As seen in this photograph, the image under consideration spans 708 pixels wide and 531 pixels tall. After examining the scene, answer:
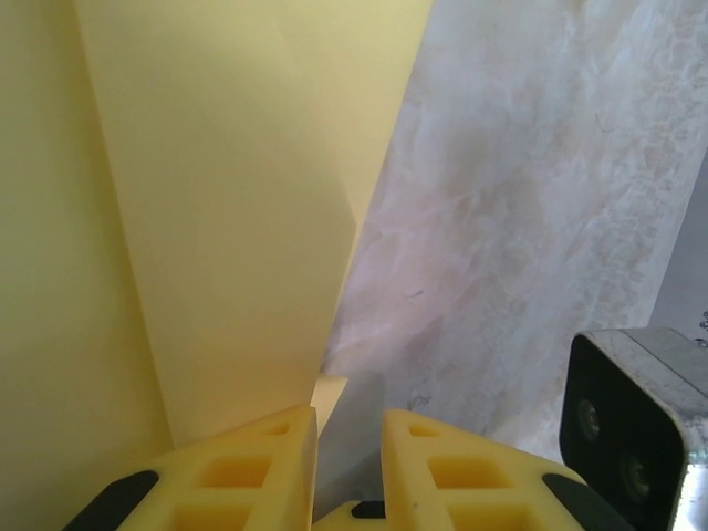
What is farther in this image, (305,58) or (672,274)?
(672,274)

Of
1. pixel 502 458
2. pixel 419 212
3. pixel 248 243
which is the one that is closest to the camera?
pixel 502 458

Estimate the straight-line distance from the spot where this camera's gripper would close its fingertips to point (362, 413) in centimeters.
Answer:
3.7

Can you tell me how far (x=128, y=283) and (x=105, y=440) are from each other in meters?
0.029

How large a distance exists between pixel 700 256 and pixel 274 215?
600mm

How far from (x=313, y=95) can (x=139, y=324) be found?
0.056 m

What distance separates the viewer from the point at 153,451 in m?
0.083

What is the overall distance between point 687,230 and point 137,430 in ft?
2.031

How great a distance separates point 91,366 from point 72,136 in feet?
0.120

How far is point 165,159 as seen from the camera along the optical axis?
7.2cm

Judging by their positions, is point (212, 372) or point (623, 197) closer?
point (212, 372)

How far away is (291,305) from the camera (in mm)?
100

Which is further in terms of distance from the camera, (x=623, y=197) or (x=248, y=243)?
(x=623, y=197)

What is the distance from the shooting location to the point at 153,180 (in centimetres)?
7.1

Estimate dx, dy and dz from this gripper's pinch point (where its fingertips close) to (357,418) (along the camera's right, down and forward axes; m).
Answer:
(0.002, 0.010, 0.035)

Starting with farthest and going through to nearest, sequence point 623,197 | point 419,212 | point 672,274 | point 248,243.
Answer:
1. point 672,274
2. point 623,197
3. point 419,212
4. point 248,243

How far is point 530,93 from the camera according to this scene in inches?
5.81

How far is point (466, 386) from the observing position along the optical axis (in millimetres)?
177

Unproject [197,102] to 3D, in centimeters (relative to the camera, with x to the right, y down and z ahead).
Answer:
(-2.5, -2.8, 7.3)

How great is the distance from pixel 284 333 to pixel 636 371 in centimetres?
7.3

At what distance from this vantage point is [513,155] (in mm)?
151

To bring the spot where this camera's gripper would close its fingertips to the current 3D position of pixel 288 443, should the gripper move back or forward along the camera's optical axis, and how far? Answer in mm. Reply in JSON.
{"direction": "back", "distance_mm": 21}

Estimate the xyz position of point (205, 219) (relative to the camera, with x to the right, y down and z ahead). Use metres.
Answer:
(-0.026, -0.009, 0.080)

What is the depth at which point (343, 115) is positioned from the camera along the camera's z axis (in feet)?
0.315

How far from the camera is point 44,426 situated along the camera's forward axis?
6.9 centimetres

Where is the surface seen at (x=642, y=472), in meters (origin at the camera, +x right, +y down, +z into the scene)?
(0.056, 0.038, 0.081)

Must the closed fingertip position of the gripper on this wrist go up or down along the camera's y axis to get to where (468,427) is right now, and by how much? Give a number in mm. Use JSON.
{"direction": "down", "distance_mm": 35}
